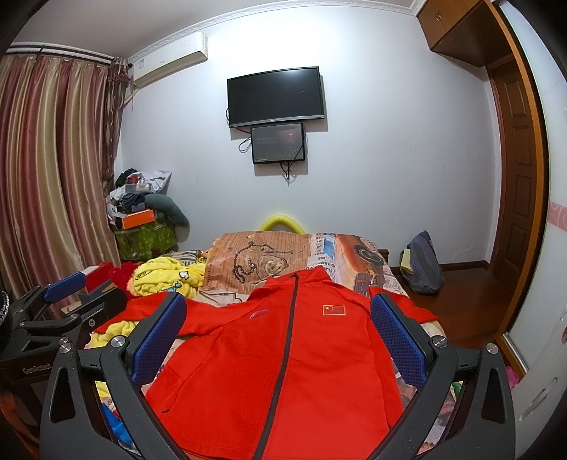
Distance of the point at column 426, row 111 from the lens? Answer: 115.6 centimeters
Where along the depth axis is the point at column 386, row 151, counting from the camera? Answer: 132.8 centimeters
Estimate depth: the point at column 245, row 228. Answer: 168.3 centimeters
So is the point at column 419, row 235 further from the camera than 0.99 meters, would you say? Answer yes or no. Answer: yes
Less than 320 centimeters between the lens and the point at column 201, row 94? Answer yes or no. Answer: yes
